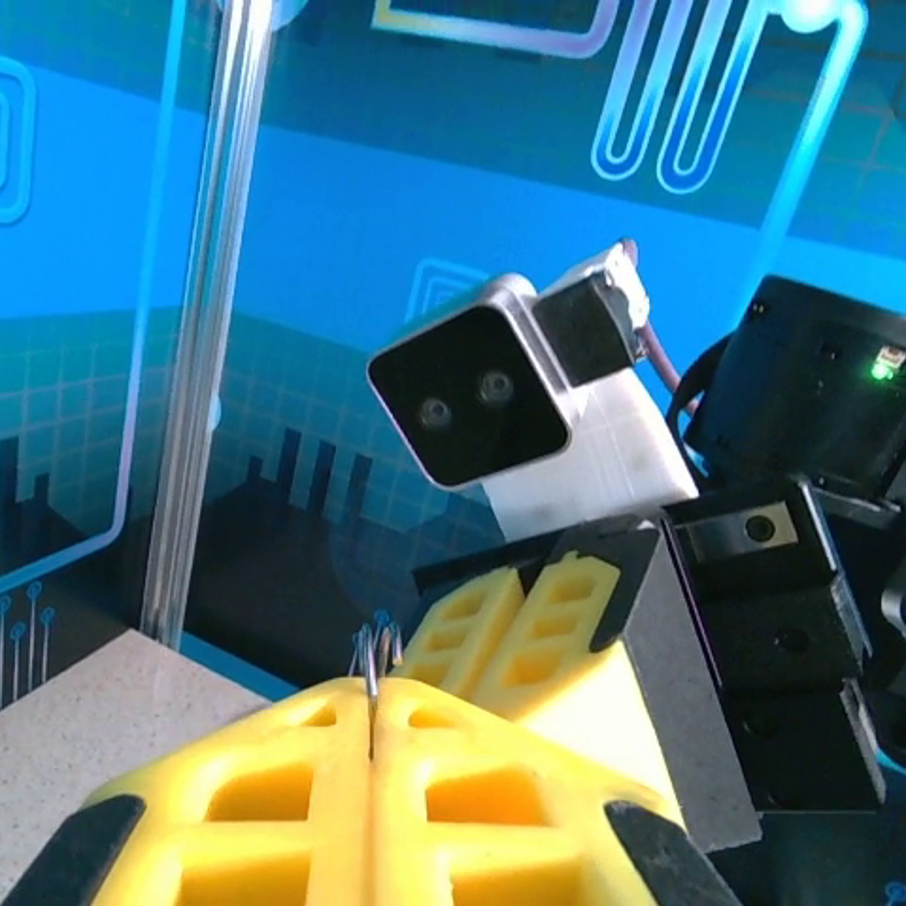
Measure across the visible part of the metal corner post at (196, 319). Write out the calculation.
Actual size ≈ 5.1 cm
Edge pixels: (179, 317), (228, 324)
Apparent size = √((228 - 179)² + (324 - 317)²) = 49 px
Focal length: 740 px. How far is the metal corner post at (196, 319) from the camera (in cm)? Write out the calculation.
Depth = focal length · actual size / apparent size = 740 · 5.1 / 49 = 77.0 cm
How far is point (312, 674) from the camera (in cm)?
86.9
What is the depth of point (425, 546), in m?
0.76
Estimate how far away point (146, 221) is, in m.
0.69
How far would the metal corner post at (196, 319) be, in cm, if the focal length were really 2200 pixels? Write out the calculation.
Depth = focal length · actual size / apparent size = 2200 · 5.1 / 49 = 229.0 cm
